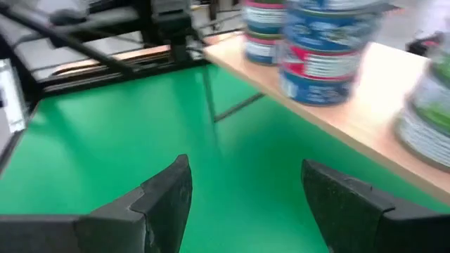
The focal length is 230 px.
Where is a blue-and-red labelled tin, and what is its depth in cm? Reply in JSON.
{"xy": [322, 31], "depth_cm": 18.3}
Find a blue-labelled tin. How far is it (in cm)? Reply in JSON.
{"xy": [313, 92], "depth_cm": 22.5}
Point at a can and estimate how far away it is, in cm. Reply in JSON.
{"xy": [261, 43], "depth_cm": 28.4}
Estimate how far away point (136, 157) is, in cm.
39.6
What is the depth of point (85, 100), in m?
0.533
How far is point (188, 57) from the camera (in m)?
0.598
